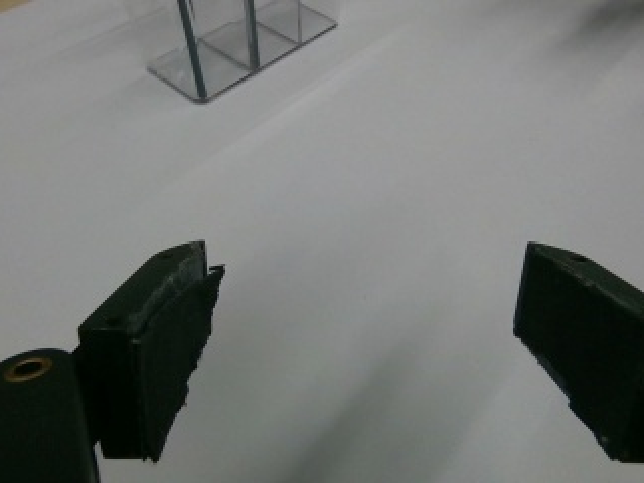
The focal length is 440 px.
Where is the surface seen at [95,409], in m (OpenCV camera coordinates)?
(-0.035, 0.026, 0.067)

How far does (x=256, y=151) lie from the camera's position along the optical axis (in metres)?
0.240

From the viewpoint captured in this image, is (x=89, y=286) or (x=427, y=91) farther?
(x=427, y=91)

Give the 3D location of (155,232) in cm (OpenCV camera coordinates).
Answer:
(-7.9, -0.4, 20.9)

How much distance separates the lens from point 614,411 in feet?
0.241

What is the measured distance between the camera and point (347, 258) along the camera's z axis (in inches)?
7.93

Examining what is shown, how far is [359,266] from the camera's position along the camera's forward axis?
19.9 centimetres

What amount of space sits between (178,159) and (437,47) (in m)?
0.193

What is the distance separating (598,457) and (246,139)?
21.5 centimetres

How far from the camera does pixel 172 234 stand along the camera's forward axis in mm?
208

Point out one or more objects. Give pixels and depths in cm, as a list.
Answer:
- box [236, 47]: 25.5 cm

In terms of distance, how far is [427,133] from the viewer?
0.820 ft

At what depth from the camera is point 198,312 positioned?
0.087 metres

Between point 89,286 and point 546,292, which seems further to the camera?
point 89,286

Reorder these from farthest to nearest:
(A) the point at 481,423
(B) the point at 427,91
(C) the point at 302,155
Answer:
(B) the point at 427,91, (C) the point at 302,155, (A) the point at 481,423

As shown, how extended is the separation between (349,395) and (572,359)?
97 mm

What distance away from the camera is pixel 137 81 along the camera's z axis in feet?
0.900
